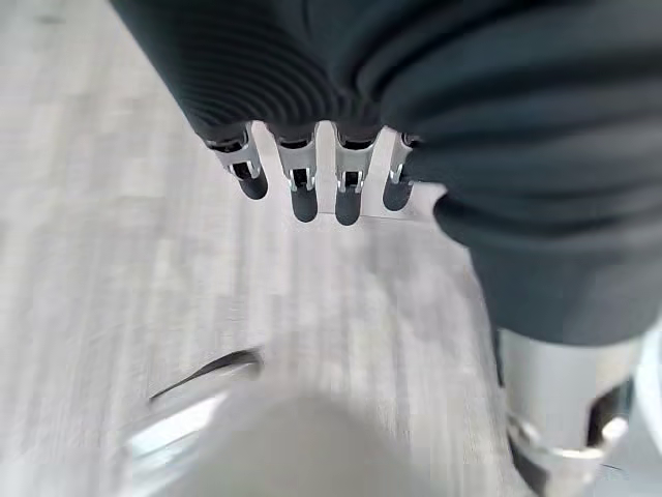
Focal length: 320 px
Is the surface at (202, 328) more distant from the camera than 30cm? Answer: yep
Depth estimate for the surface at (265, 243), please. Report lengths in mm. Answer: 599mm
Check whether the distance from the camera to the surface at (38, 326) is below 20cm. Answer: nope
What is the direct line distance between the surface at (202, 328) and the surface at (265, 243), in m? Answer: 0.182m
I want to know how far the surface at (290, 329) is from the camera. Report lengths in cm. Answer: 56.8cm
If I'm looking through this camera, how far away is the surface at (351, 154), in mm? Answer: 134mm
